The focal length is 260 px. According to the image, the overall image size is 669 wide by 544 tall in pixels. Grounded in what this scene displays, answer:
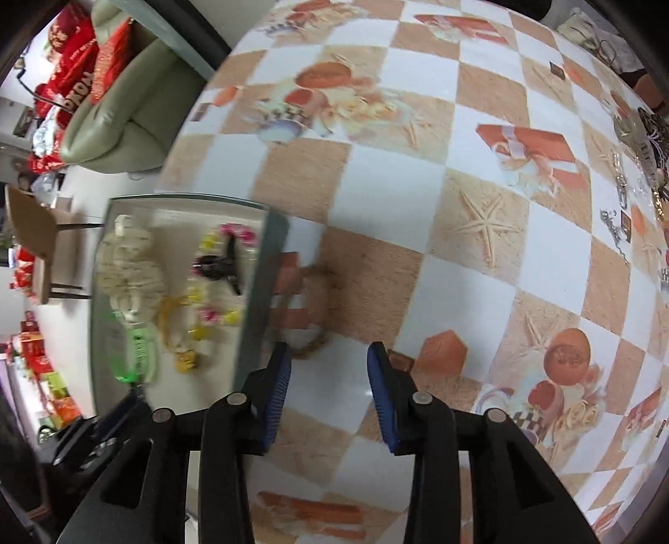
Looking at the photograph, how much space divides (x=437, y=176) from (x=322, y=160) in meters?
0.081

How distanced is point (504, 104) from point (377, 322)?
0.205m

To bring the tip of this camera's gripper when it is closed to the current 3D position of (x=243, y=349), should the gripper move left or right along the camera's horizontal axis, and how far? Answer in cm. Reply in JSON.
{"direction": "left", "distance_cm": 5.1}

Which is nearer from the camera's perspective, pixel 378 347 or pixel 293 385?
pixel 378 347

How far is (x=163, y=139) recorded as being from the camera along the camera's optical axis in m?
0.690

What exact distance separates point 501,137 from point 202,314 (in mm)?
262

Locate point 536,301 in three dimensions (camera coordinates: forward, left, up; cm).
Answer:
(12.7, -13.7, -1.1)

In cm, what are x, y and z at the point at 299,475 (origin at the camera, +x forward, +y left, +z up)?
(16.2, 2.3, -15.0)

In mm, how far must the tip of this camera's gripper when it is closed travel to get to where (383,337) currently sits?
41

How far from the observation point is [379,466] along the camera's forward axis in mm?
148

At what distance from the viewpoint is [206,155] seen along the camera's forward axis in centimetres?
19.7

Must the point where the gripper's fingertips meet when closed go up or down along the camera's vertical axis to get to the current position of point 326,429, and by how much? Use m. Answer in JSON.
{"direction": "down", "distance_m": 0.064}

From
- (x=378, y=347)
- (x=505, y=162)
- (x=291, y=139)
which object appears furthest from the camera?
(x=291, y=139)

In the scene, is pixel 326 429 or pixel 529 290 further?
pixel 326 429

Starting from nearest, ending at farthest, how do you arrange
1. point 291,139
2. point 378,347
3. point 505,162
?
point 378,347 < point 505,162 < point 291,139

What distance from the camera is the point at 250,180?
18.2cm

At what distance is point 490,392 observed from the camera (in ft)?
0.434

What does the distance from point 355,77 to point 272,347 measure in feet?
0.748

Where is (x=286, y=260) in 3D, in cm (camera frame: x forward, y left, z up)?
(17.2, 2.8, 1.6)

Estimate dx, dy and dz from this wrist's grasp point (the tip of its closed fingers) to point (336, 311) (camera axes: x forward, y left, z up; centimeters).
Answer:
(3.2, -0.4, 2.0)

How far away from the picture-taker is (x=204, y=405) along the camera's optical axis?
0.179m

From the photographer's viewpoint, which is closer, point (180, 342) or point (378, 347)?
point (378, 347)

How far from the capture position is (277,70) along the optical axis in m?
0.185

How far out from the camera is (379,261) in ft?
0.511

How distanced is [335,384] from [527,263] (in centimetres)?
15.1

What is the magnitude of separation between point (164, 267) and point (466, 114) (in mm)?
279

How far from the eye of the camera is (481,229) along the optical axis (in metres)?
0.139
